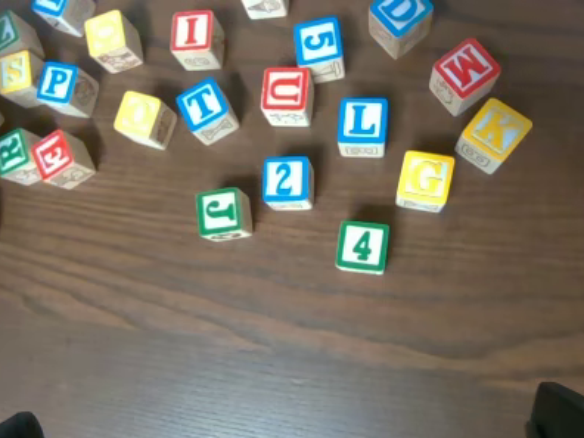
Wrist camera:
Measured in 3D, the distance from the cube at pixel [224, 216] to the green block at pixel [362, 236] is four inches.
